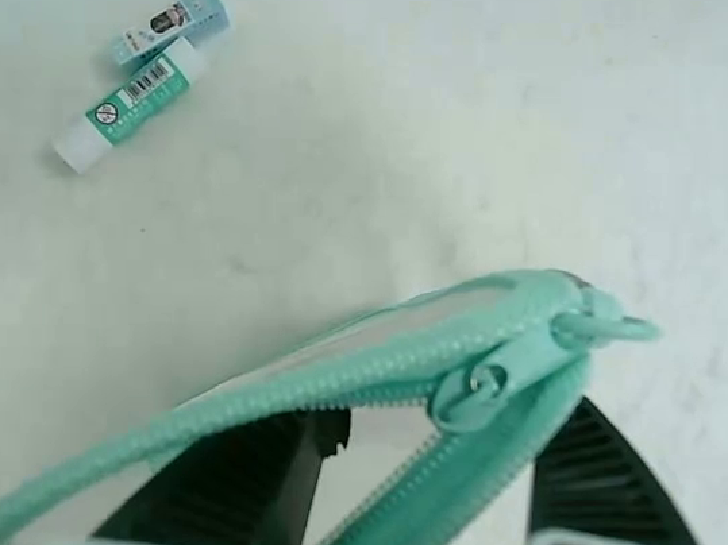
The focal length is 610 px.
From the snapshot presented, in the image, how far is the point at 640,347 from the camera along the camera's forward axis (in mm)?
291

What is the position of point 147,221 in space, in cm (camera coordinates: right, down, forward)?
(-10.2, -2.4, 29.2)

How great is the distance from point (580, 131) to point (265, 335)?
0.182m

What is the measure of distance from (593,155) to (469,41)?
0.083 metres

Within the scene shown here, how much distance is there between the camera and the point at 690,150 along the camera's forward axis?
0.979 ft

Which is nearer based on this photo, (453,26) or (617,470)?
(617,470)

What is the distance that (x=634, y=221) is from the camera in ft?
0.969

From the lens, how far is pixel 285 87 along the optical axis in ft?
0.978

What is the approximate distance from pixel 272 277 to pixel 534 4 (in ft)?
0.612

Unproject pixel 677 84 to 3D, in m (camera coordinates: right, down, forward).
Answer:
(0.155, -0.093, 0.301)

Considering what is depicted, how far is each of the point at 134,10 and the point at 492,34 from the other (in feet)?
0.570

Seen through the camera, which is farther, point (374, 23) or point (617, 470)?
point (374, 23)

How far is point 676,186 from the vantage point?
297mm

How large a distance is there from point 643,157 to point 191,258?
0.738 ft

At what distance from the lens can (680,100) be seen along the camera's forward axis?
0.300 m

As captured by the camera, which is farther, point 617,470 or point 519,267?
point 519,267

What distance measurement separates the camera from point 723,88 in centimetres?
30.1

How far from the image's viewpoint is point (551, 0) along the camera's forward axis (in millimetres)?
303

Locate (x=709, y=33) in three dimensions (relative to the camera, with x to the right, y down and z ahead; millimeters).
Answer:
(173, -120, 303)

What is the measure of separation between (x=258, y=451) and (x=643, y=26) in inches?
11.76

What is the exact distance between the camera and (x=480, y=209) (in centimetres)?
29.5
